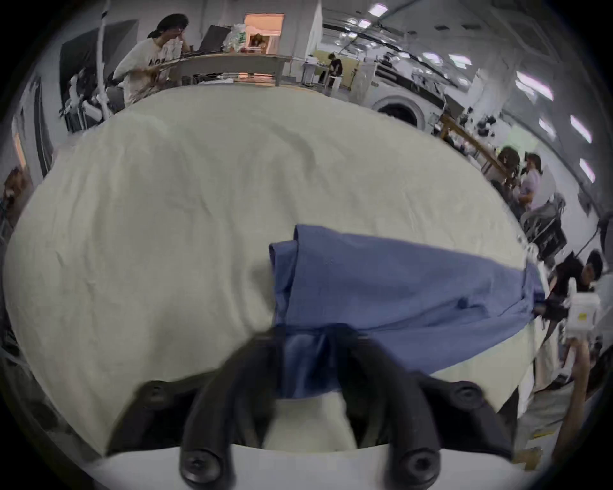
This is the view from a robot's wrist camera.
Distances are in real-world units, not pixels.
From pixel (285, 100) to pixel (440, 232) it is 54 centimeters.
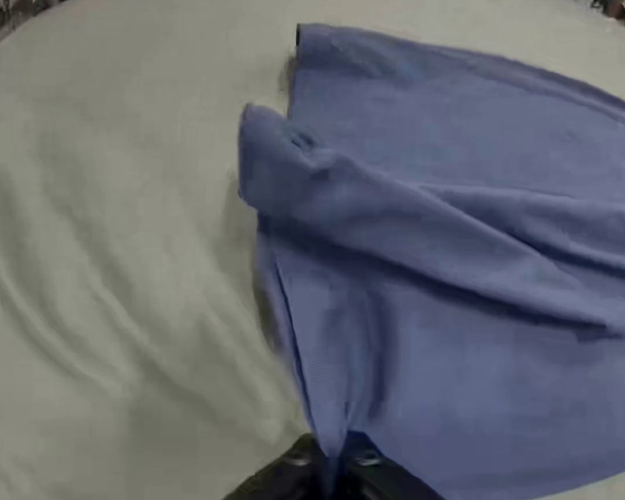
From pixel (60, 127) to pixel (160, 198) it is 15 centimeters.
